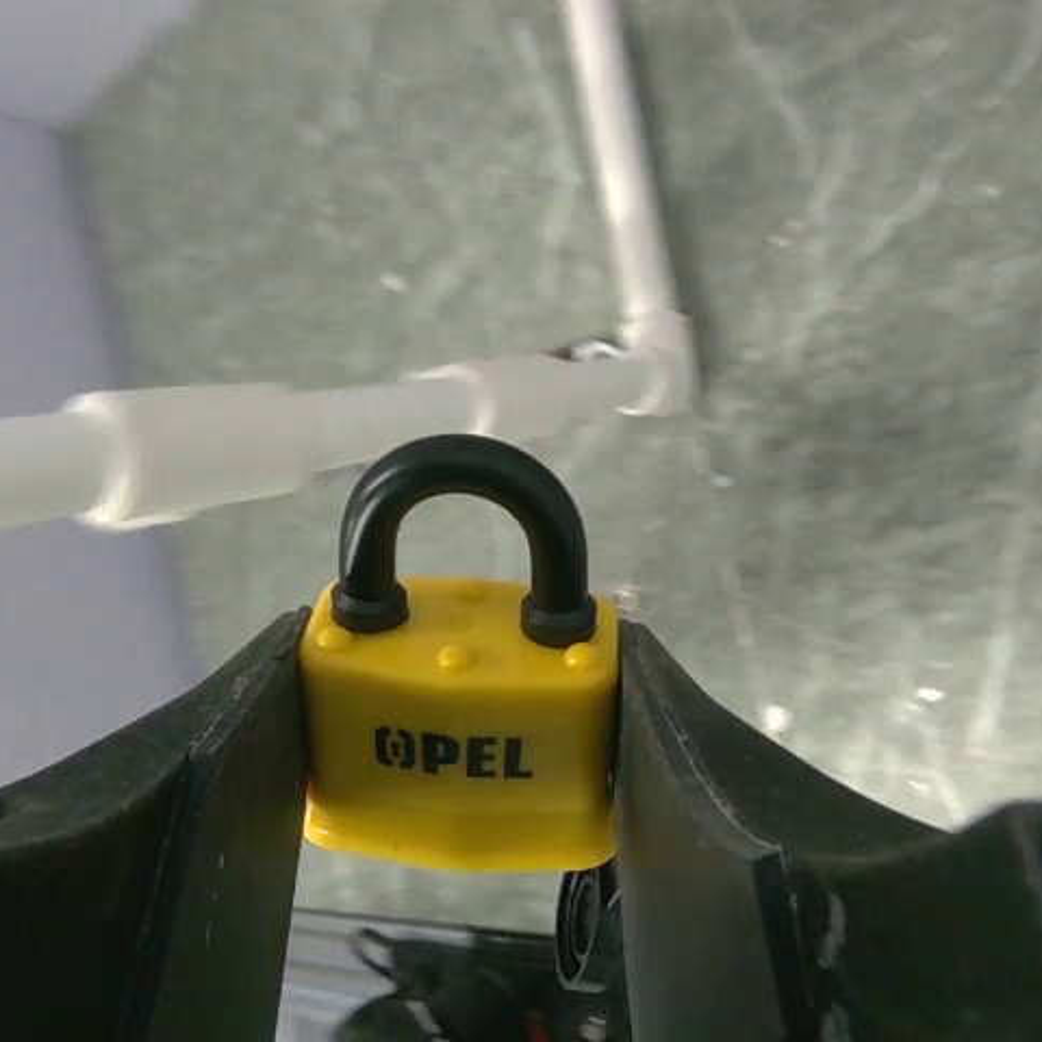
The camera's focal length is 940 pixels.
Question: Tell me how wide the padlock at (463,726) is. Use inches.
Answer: Approximately 1.7 in.

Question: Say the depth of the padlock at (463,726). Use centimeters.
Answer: The camera is 12.5 cm from the padlock at (463,726).

